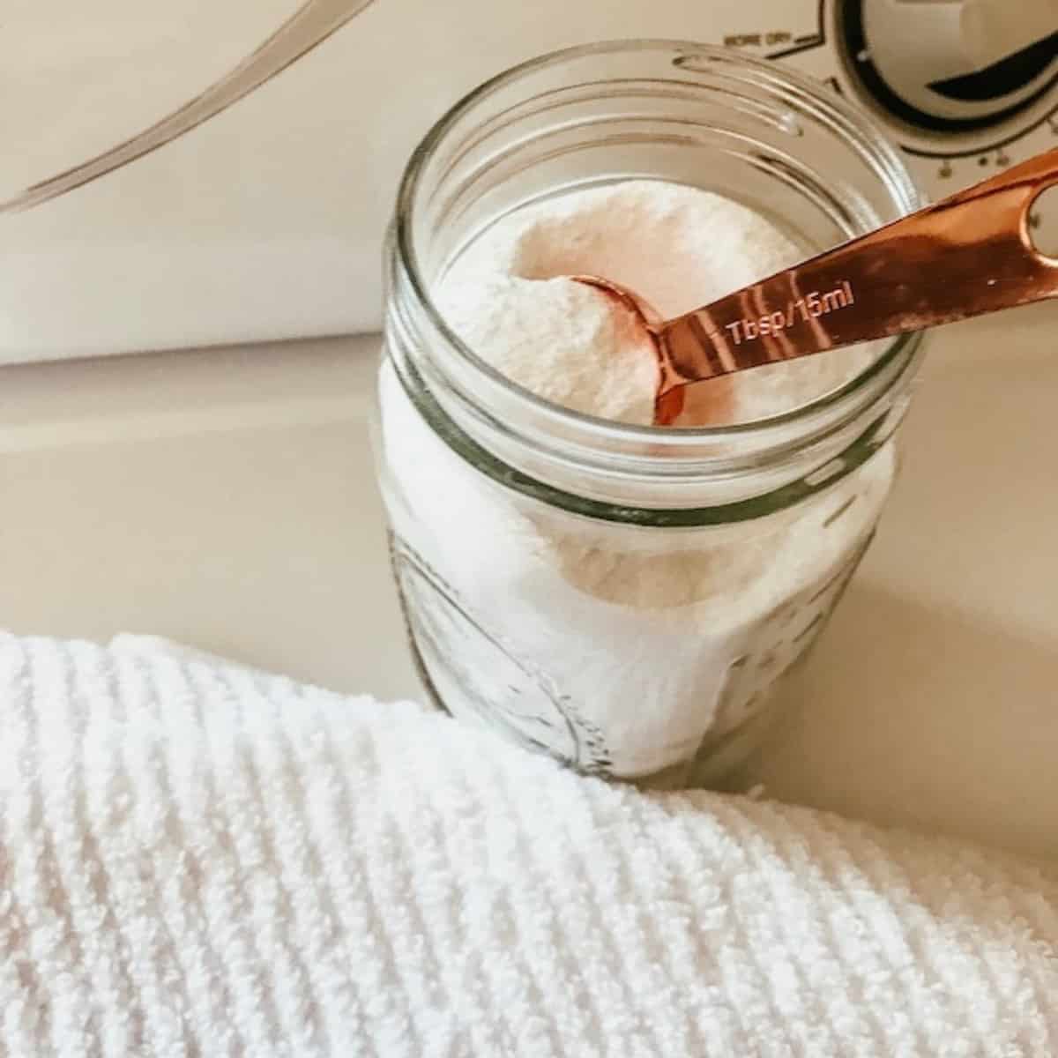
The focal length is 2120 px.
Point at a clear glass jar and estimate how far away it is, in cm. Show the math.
Pixel: (614, 512)
Endpoints: (603, 771), (656, 41)
Span in the image = √((656 − 603)² + (771 − 41)²) = 732 px
Physical span ≈ 11.6 cm
Depth = focal length × physical span / span in the image = 2120 × 11.6 / 732 = 33.6 cm
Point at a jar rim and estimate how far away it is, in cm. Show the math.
Pixel: (596, 423)
Endpoints: (392, 237), (917, 207)
Span in the image = √((917 − 392)² + (237 − 207)²) = 526 px
Physical span ≈ 7.8 cm
Depth = focal length × physical span / span in the image = 2120 × 7.8 / 526 = 31.4 cm
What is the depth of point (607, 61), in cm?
33.8
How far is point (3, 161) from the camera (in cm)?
34.1
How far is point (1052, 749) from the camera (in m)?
0.38
